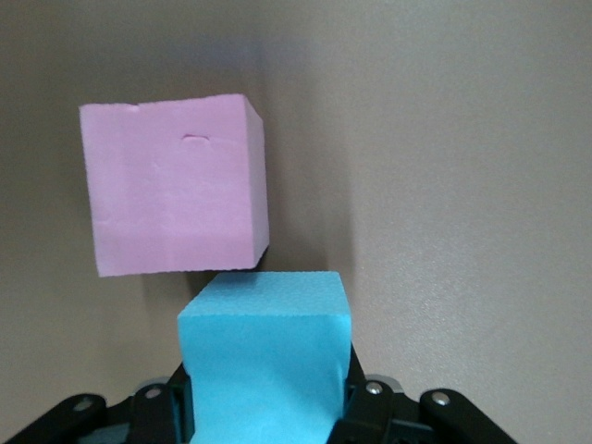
Which is nearer to us in this shot, the spot at <374, 55> or the pink block at <171, 194>? -> The pink block at <171, 194>
Report the depth value at the spot at <471, 262>. -> 18.3 centimetres
How much farther than the blue block at <264, 351> is the spot at <562, 263> from the camera? -> 6.4 centimetres
I'd like the distance from the camera to the spot at <434, 36>. -> 17.2 centimetres
